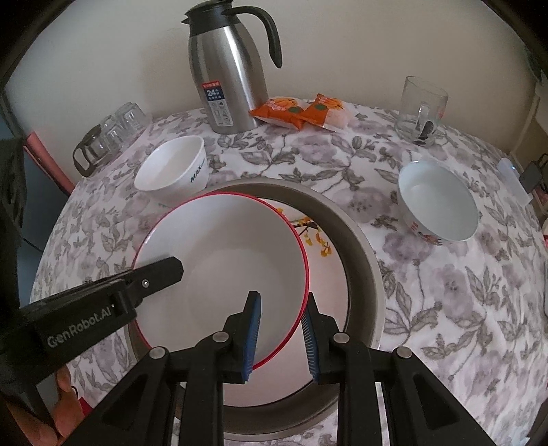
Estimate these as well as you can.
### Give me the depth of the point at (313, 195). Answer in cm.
Looks like 18.4 centimetres.

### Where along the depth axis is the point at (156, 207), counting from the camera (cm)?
It's 29.5 centimetres away.

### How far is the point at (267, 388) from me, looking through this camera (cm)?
Around 12.0 centimetres.

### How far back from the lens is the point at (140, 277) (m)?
Looks like 0.104 metres.

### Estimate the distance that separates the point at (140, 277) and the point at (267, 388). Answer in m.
Straight line: 0.110 metres.

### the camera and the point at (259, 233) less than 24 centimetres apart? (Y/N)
Y

